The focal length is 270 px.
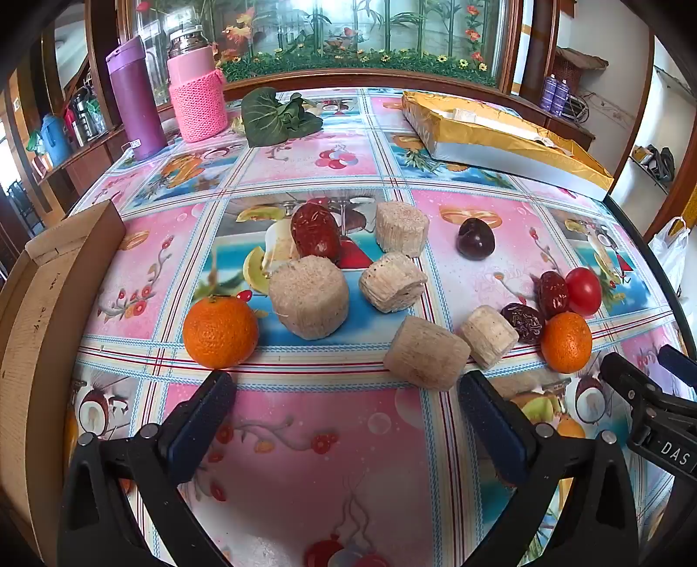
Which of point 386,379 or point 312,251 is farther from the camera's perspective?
point 312,251

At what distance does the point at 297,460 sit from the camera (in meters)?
0.093

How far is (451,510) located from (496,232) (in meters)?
0.180

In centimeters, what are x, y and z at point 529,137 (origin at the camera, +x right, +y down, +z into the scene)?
(31.9, -27.4, 32.8)

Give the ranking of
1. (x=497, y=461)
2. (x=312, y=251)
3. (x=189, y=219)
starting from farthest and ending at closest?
(x=189, y=219)
(x=312, y=251)
(x=497, y=461)

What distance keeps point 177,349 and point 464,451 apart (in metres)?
0.149

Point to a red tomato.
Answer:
(584, 291)

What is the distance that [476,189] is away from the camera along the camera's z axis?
21.0cm

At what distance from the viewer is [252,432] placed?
9.9cm

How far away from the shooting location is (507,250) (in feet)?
0.537

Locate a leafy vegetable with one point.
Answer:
(275,116)

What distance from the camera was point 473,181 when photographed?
21.8 cm

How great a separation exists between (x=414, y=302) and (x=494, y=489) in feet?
0.333

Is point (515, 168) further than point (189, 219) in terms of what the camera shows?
Yes

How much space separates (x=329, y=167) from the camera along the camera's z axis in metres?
0.223

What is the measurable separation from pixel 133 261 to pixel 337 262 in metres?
0.164

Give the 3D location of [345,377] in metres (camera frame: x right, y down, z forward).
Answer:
(-0.001, 0.037, 0.115)

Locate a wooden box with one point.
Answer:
(44, 305)

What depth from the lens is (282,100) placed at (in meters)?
0.366

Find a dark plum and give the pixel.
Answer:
[476,239]

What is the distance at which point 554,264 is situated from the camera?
0.518 ft

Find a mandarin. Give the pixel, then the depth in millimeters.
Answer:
(220,332), 97 millimeters
